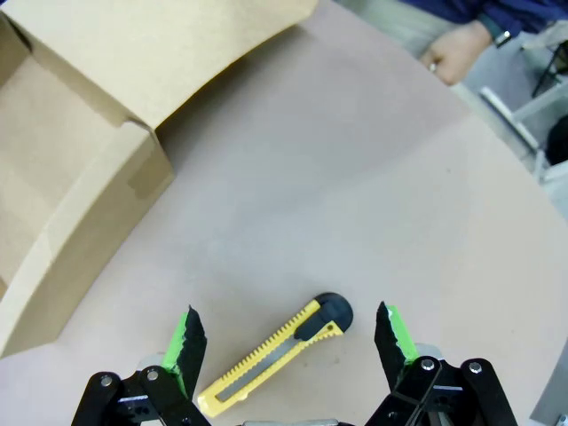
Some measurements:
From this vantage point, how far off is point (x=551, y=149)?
52.5in
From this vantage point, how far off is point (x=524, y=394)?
10.6in
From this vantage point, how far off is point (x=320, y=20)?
11.9in
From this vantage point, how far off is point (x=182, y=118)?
10.3in
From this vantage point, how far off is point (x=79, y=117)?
9.7in
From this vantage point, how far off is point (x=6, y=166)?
8.9in
